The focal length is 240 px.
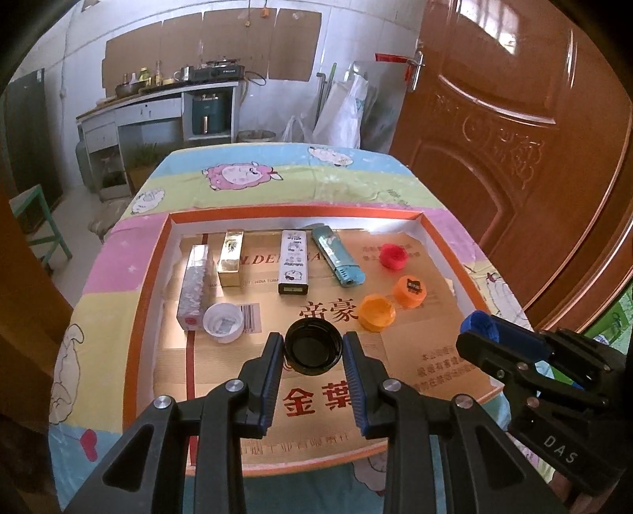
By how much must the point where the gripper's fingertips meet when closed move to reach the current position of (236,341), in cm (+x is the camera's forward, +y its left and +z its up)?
(4.0, 5.8, -1.4)

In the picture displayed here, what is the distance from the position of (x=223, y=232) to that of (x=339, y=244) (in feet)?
0.41

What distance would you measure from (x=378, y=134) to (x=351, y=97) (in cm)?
35.5

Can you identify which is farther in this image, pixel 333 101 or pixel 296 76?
pixel 296 76

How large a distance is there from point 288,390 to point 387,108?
162.4cm

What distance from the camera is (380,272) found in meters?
0.24

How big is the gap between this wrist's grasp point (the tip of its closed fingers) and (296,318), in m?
0.06

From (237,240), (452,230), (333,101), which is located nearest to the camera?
(237,240)

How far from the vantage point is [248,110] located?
4.905ft

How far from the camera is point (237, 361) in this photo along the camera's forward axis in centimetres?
16.0

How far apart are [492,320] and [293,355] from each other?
0.14 metres

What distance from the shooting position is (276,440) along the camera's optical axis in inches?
5.11

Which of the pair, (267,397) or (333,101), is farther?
(333,101)

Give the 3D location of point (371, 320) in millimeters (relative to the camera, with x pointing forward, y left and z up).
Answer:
(187, -45, -35)

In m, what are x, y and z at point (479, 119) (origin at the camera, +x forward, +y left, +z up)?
(0.464, -0.470, 0.447)

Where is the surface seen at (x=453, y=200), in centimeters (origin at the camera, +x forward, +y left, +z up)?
(64.8, -43.8, 23.8)

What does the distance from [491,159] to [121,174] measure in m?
2.13

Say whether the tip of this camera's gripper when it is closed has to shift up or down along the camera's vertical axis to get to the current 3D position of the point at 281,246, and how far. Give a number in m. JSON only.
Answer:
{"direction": "up", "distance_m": 0.063}

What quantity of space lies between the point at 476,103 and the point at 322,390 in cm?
79.6

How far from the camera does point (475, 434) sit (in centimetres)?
4.9

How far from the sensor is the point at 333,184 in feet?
1.20

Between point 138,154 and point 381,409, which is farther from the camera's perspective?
point 138,154

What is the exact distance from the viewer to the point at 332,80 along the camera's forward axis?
1459 mm

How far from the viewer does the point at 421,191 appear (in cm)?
42.2

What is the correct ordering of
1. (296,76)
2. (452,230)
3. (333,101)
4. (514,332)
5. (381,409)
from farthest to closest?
(296,76)
(333,101)
(452,230)
(514,332)
(381,409)

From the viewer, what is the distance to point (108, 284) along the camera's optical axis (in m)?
0.18

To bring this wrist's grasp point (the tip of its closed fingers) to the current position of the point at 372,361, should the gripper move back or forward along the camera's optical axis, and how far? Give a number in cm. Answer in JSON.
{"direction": "back", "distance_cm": 3.4}
